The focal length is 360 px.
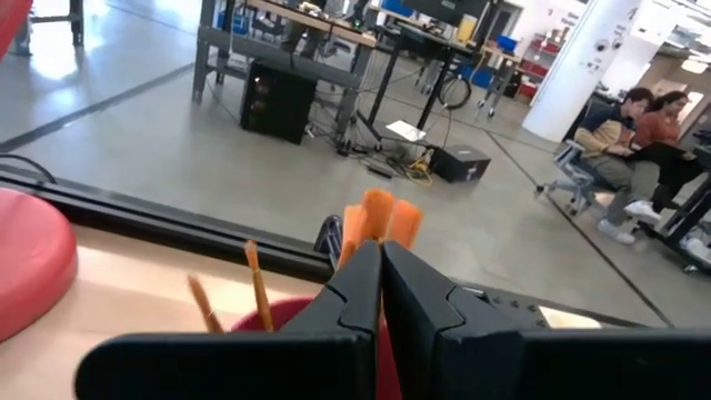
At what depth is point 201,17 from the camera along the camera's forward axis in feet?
8.062

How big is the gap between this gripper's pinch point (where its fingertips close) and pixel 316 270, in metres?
0.227

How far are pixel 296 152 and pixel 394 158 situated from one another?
888 millimetres

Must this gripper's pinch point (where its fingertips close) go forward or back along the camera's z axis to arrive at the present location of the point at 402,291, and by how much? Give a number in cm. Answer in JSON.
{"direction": "back", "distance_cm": 2.9}

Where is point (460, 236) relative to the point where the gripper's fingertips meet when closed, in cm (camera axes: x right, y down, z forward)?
(66.0, 23.0, 216.7)

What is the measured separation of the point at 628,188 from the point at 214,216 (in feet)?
10.163

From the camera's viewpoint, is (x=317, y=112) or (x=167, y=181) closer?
(x=167, y=181)

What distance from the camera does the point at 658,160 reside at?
2.918 m

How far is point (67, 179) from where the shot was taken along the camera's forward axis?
62.33 inches

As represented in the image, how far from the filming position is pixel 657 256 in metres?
3.020

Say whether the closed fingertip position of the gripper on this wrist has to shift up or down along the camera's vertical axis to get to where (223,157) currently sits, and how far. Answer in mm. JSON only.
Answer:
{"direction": "up", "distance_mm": 255}

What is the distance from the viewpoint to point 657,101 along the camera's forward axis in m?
3.214

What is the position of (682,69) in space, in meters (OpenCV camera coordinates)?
(4.347, -1.677, 4.738)

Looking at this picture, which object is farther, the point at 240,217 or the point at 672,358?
the point at 240,217

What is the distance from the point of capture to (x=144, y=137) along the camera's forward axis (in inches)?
82.14

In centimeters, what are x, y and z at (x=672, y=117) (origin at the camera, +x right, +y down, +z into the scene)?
(278.3, -69.1, 312.4)

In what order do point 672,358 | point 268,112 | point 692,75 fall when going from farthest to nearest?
point 692,75 > point 268,112 > point 672,358

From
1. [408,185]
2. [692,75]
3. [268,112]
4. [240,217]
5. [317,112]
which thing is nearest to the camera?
[240,217]

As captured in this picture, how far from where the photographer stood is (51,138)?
179.4cm

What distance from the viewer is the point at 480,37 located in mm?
2671

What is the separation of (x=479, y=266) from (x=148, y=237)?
1.985 meters

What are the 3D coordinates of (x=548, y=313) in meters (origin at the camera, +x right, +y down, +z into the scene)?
(0.199, 0.120, 0.367)

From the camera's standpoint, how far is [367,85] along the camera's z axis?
3.816m

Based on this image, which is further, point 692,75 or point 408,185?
point 692,75

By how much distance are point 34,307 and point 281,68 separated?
2.362 m

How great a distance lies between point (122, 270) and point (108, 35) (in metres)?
4.049

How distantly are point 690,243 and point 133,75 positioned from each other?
4656 mm
